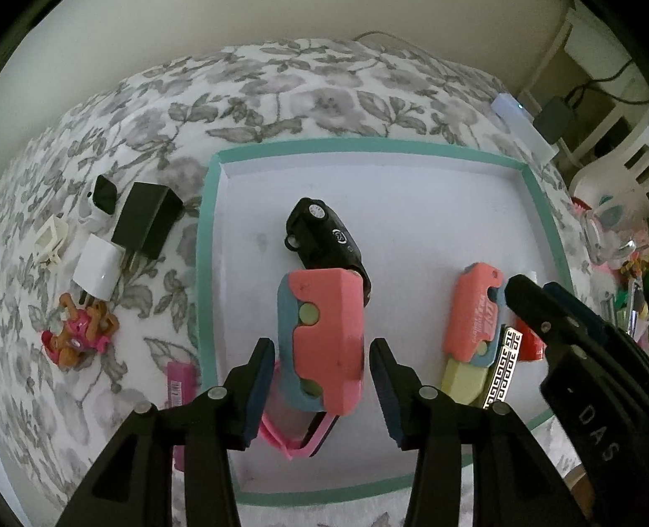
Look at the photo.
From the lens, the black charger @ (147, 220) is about 5.8 inches away.
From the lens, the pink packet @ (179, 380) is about 5.2 inches away.
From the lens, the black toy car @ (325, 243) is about 5.5 inches away.
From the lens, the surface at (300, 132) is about 8.1 inches away.
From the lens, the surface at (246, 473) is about 4.7 inches away.
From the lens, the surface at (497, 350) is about 5.6 inches away.
